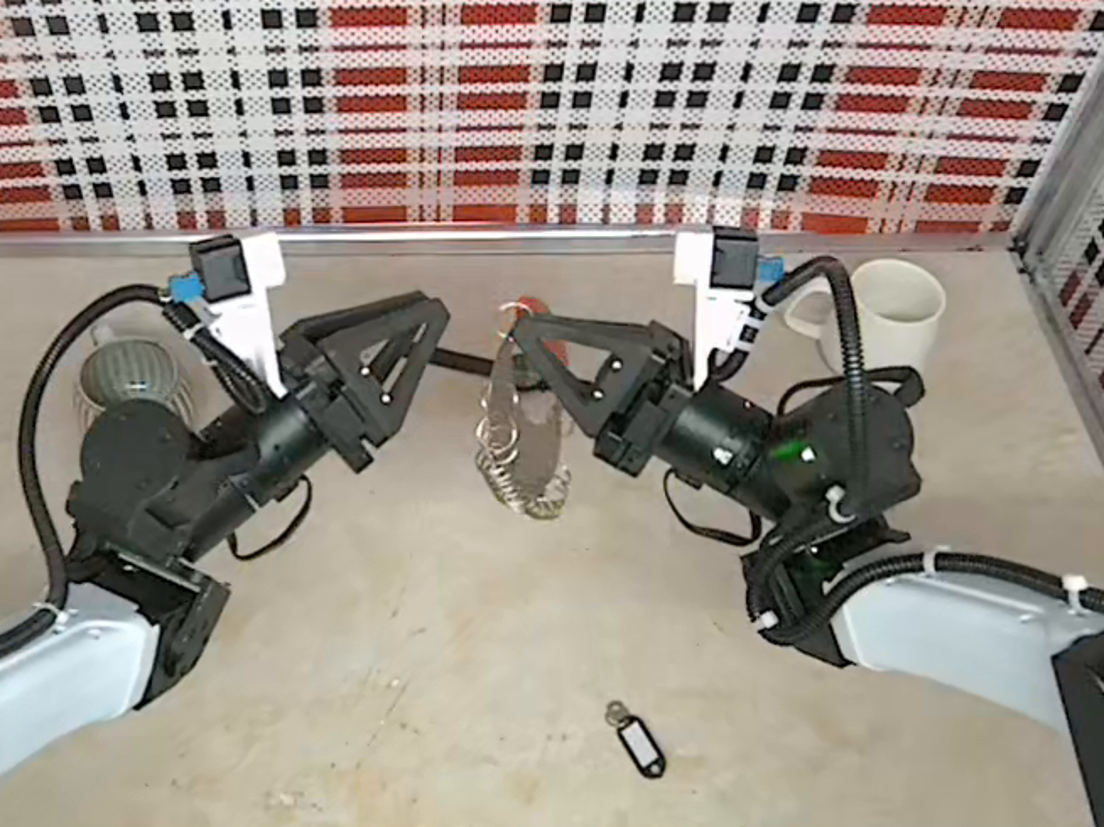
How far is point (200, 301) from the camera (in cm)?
68.3
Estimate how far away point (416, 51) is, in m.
1.140
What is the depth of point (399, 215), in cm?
129.6
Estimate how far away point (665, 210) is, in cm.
128.7
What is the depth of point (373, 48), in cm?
114.2
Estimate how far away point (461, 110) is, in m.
1.199
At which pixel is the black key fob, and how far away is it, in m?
(632, 731), 0.908 m
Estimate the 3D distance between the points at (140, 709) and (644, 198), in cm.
82.3
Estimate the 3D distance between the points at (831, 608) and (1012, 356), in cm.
60.9
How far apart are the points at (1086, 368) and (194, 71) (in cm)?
89.8
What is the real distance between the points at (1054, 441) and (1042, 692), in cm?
60.4
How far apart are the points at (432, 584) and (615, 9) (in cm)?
53.3
